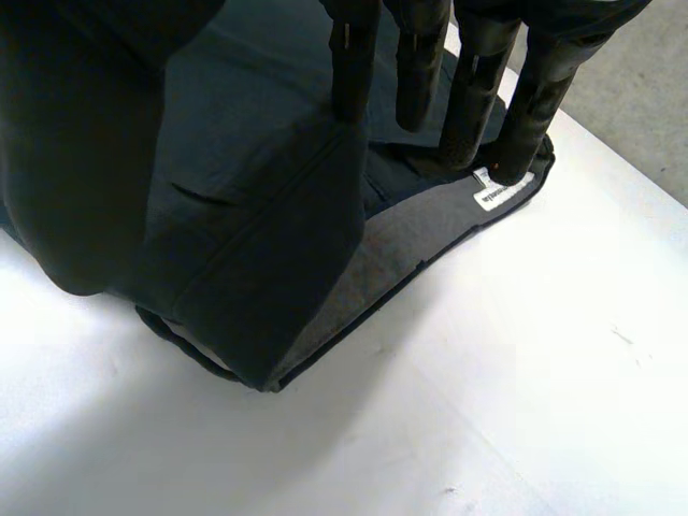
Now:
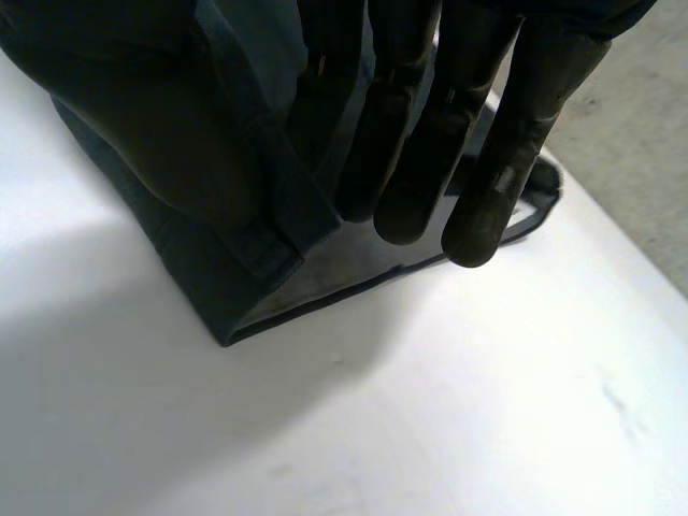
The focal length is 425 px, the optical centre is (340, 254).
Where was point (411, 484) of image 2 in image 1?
[449, 433]
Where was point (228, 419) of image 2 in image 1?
[308, 408]
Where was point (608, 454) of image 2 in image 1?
[618, 384]
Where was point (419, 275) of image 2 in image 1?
[439, 264]
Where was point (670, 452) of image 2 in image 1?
[679, 372]
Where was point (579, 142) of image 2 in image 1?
[578, 85]
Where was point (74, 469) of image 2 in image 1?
[219, 457]
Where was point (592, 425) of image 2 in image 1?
[603, 362]
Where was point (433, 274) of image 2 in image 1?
[447, 259]
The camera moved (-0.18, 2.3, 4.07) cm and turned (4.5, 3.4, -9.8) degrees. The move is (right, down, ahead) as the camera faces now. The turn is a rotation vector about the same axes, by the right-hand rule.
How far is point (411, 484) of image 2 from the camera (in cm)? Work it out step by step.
In image 1: (449, 433)
Lens distortion: small
Without the rotation = (449, 433) rotated by (-4.5, -3.4, 9.8) degrees = (391, 486)
Parallax in x = 391 - 411 = -20 px
Pixels from centre = 391 - 340 = 51 px
Depth = (focal length × move right - pixels from centre × move ahead) / parallax = (425 × (-0.18) - 51 × 4.07) / (-20) = (-76.5 - 207.57) / (-20) = -284.07 / (-20) = 14.2 cm
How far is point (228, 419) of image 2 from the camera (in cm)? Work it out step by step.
In image 1: (308, 408)
Lens distortion: small
Without the rotation = (308, 408) rotated by (-4.5, -3.4, 9.8) degrees = (251, 438)
Parallax in x = 251 - 228 = 23 px
Pixels from centre = 251 - 340 = -89 px
Depth = (focal length × move right - pixels from centre × move ahead) / parallax = (425 × (-0.18) - (-89) × 4.07) / 23 = (-76.5 - (-362.23)) / 23 = 285.73 / 23 = 12.4 cm
